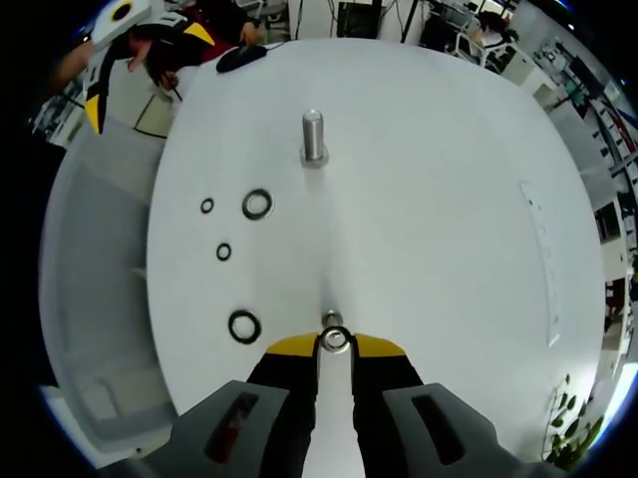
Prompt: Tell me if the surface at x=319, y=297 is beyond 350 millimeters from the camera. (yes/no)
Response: No

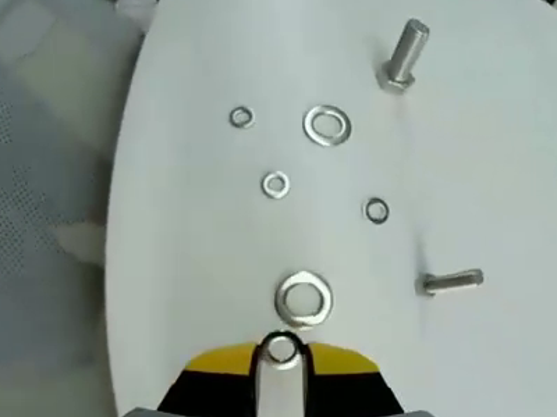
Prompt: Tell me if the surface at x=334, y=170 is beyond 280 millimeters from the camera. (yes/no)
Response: No

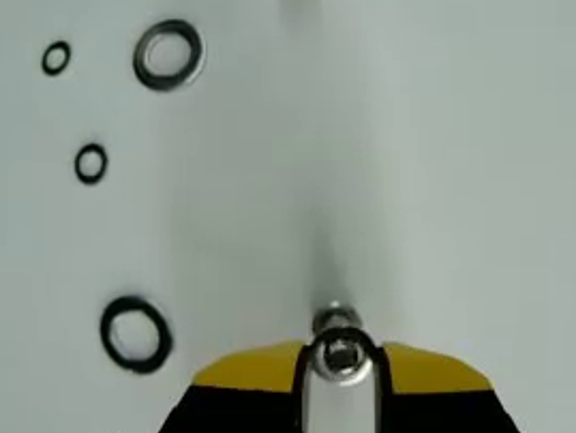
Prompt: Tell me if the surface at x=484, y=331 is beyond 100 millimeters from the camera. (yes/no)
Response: Yes

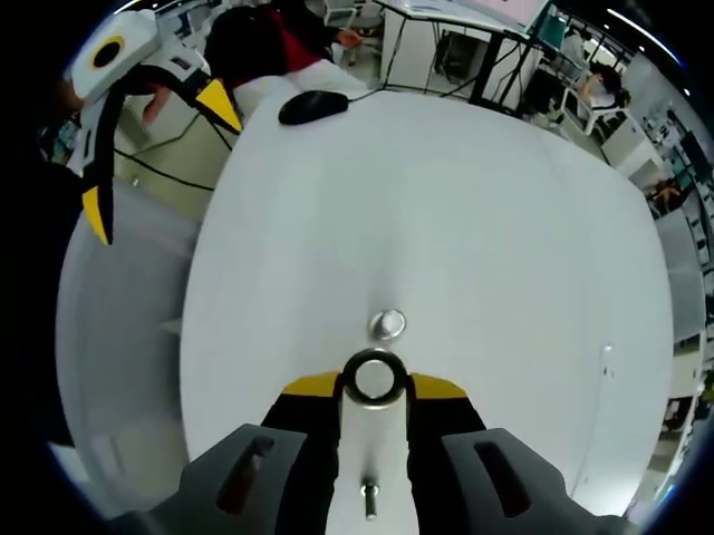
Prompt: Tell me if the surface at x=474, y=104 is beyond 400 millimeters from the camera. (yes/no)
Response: Yes

